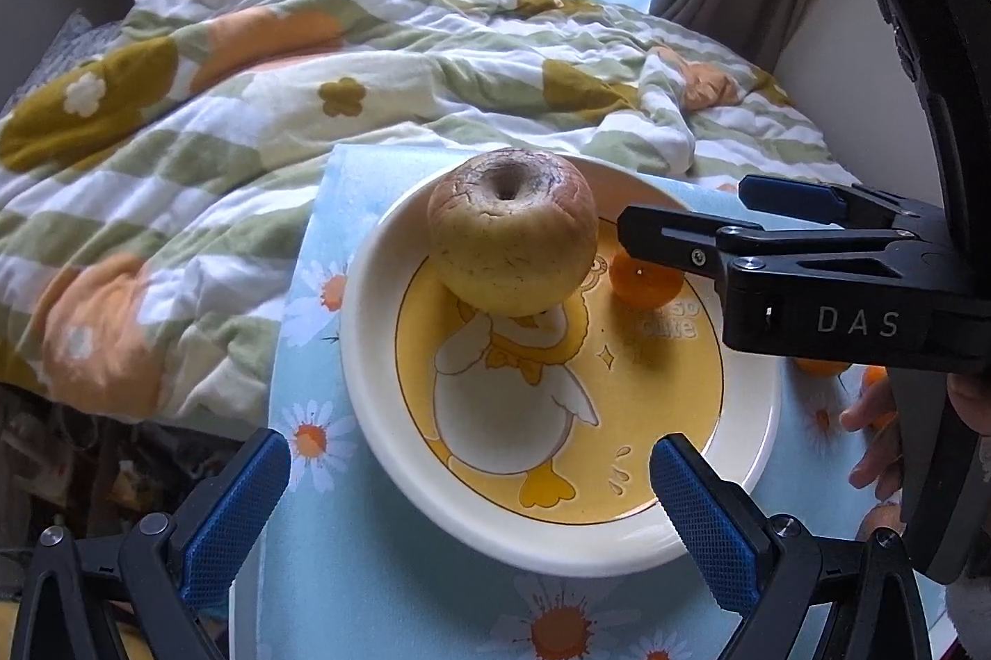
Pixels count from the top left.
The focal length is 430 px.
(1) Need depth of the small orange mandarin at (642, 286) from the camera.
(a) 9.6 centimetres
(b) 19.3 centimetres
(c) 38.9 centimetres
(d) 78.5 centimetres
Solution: b
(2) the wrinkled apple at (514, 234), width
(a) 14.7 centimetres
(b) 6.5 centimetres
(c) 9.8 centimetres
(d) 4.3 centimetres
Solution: b
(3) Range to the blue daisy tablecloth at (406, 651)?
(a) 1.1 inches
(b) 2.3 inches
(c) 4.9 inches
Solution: c
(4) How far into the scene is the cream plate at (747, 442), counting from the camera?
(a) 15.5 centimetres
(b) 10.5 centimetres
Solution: a
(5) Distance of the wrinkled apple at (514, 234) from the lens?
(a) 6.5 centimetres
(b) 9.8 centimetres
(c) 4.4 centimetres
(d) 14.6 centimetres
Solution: d
